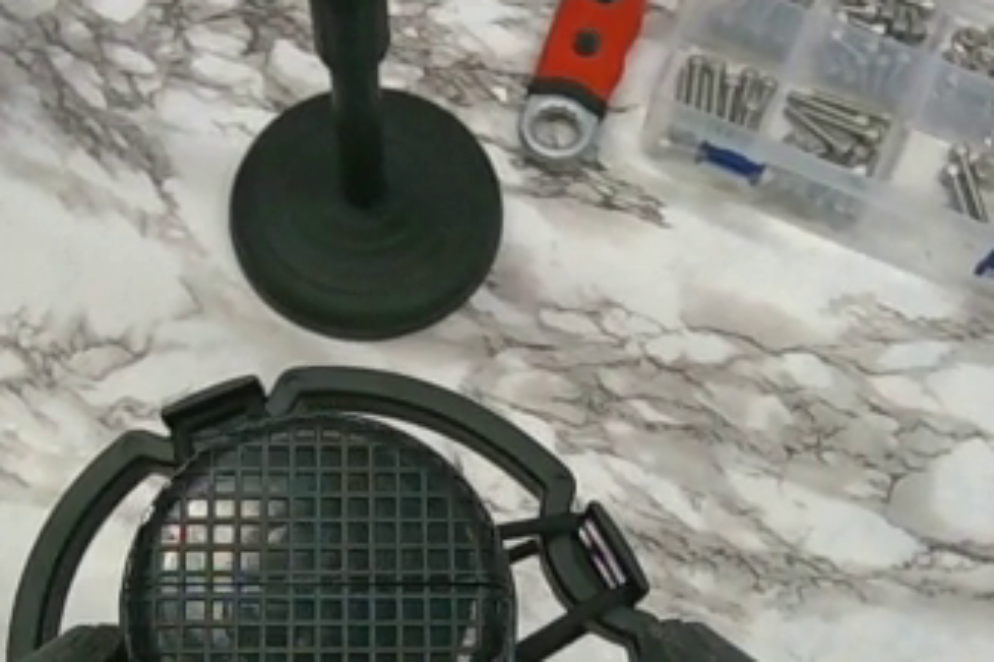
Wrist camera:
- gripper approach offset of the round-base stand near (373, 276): 11.2 in
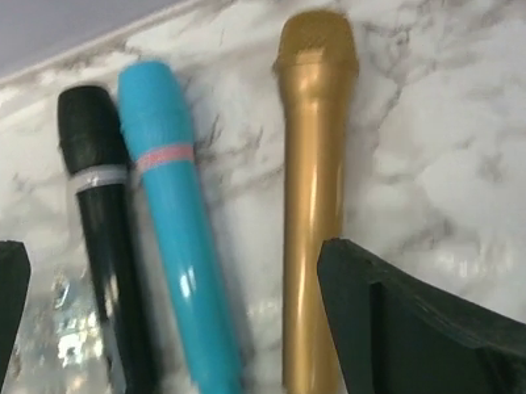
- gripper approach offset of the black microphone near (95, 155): 5.9 in
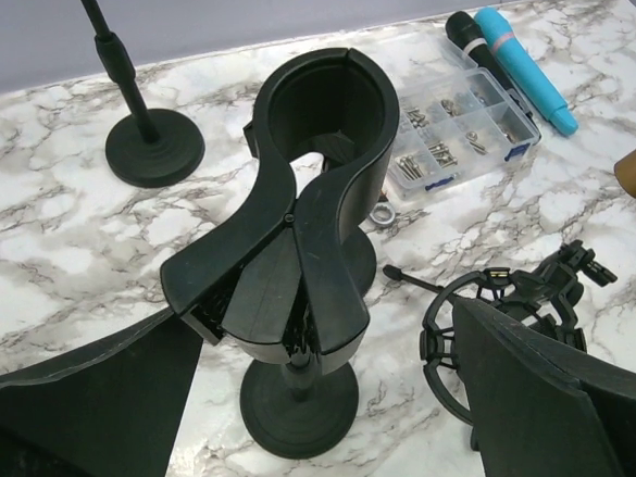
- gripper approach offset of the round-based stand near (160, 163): 12.1 in
